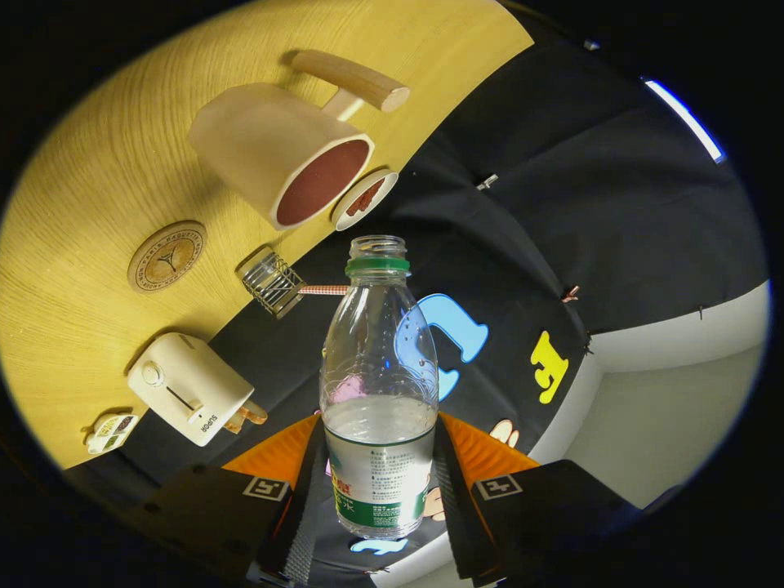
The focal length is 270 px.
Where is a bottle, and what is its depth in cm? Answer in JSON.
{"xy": [379, 385], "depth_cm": 10.2}
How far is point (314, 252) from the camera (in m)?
0.735
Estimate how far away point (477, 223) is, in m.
1.038
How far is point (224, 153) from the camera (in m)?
0.099
